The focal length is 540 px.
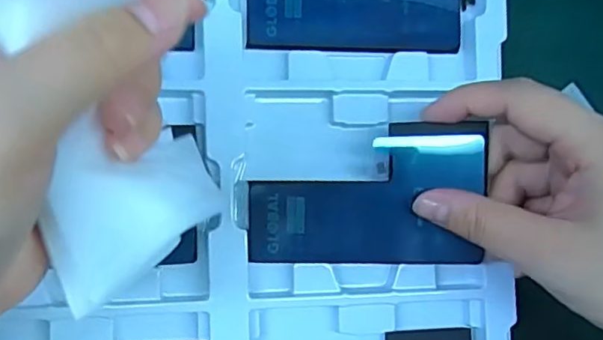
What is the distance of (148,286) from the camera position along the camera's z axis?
24.5cm

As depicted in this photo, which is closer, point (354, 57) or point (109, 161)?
point (109, 161)

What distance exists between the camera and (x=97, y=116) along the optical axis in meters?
0.16

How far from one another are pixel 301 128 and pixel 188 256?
0.08m

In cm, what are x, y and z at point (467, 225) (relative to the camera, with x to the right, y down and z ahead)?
(7.0, 2.4, 23.6)

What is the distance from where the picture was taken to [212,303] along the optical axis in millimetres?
245

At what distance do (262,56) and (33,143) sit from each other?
15.4cm

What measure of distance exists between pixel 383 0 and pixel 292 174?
100 mm

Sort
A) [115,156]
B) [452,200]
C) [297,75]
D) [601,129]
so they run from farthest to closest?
[297,75]
[452,200]
[601,129]
[115,156]

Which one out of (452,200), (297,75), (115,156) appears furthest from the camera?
(297,75)

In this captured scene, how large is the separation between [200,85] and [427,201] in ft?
0.38

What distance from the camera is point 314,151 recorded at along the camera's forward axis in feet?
0.88

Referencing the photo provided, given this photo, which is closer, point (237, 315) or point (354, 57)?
point (237, 315)

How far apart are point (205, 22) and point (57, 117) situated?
13.9 cm

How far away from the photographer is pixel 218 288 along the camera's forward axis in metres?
0.25

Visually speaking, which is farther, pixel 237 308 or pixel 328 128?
pixel 328 128

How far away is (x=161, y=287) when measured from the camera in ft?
0.81

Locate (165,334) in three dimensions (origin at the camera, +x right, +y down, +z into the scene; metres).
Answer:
(-0.064, 0.077, 0.246)

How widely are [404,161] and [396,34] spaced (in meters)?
0.07

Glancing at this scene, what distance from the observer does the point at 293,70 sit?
26.8 cm

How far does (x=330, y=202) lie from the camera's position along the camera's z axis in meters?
0.26

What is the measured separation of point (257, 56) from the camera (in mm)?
264

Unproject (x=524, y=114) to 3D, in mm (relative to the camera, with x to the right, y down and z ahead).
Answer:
(88, -22, 225)
